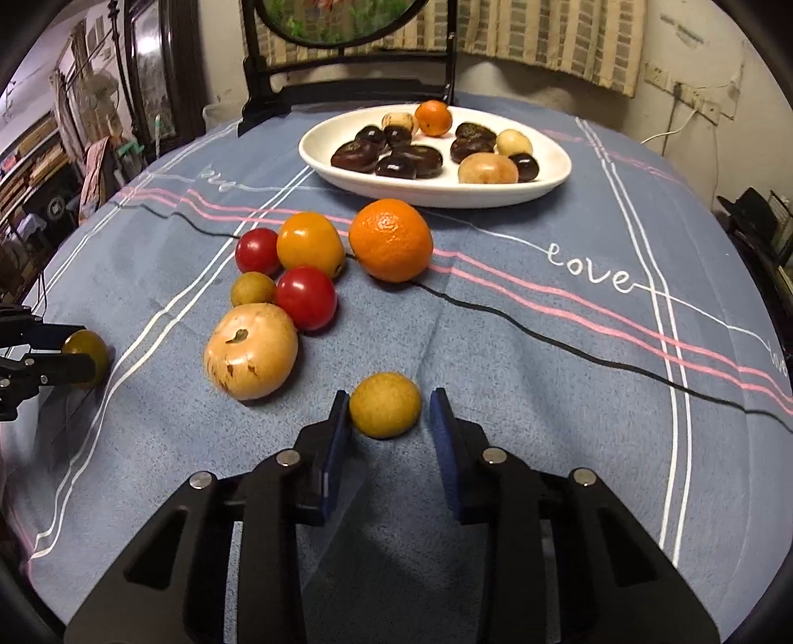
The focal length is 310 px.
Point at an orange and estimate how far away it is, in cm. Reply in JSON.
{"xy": [389, 236], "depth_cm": 14.1}
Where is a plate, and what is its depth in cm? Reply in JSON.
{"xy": [441, 190], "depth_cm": 16.9}
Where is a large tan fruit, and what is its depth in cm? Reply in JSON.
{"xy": [252, 349], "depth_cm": 11.1}
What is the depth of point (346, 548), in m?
0.085
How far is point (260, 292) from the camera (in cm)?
14.1
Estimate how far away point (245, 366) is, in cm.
10.7
